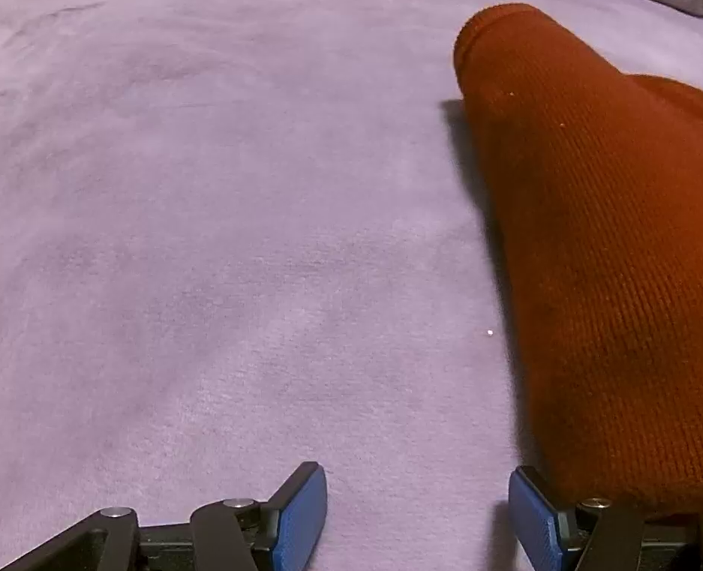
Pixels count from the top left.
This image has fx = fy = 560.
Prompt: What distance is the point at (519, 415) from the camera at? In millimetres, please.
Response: Maybe 172mm.

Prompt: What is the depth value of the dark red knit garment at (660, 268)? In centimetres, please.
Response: That's 13.8cm.

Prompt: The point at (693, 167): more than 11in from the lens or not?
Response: no

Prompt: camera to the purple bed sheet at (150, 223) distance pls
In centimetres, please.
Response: It's 22.3cm away.

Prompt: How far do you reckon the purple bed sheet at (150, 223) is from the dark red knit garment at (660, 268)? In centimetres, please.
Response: approx 19.0cm

